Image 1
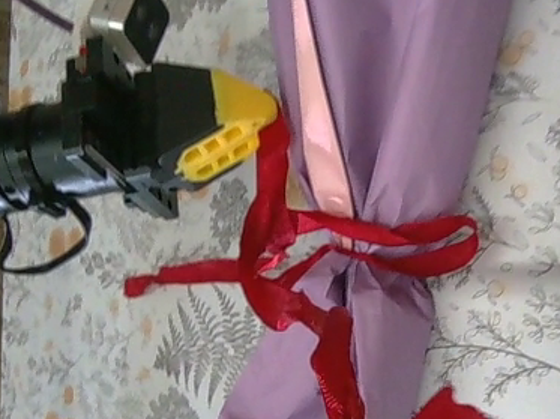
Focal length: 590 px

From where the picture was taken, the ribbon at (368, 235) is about 0.307 metres away.
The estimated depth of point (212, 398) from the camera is 0.476 metres.
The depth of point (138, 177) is 0.325 metres.
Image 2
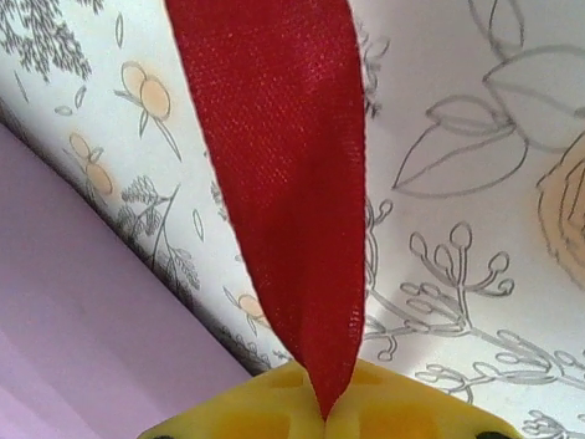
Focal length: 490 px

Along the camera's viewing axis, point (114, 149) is 0.135 metres out.
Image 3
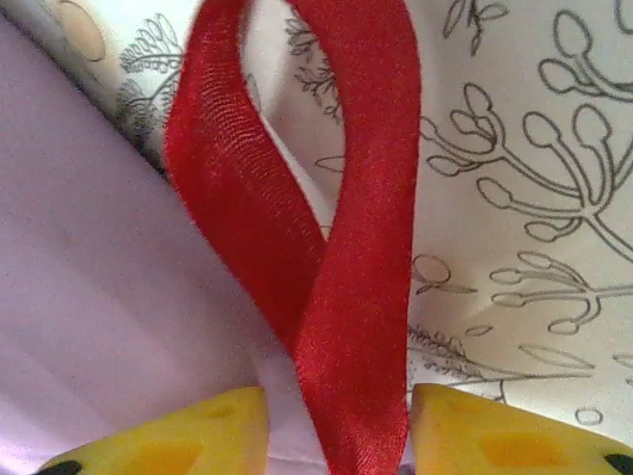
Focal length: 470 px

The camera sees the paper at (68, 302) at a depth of 0.079 metres.
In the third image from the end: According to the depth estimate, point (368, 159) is 0.317 metres from the camera.
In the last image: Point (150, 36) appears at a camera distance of 0.077 metres.
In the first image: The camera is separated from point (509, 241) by 0.308 metres.
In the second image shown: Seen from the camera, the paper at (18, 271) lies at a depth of 0.132 metres.
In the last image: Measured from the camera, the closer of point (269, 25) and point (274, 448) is point (269, 25).
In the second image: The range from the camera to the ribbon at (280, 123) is 0.058 metres.
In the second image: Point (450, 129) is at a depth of 0.078 metres.
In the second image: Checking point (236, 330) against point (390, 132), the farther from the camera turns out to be point (236, 330).
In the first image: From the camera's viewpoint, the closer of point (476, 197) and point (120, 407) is point (476, 197).
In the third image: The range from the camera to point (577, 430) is 0.068 metres.
